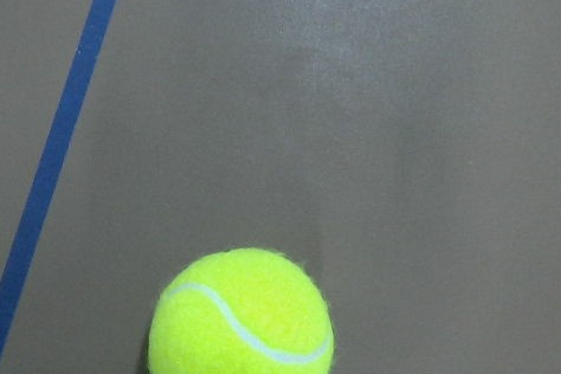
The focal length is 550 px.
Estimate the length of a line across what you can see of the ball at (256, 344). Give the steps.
True size ≈ 6.5 cm
Endpoints: (148, 344), (333, 344)
Size in the image = 333 − 148 = 185 px
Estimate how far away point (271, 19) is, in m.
0.25
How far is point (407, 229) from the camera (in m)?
0.24
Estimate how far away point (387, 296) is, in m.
0.24
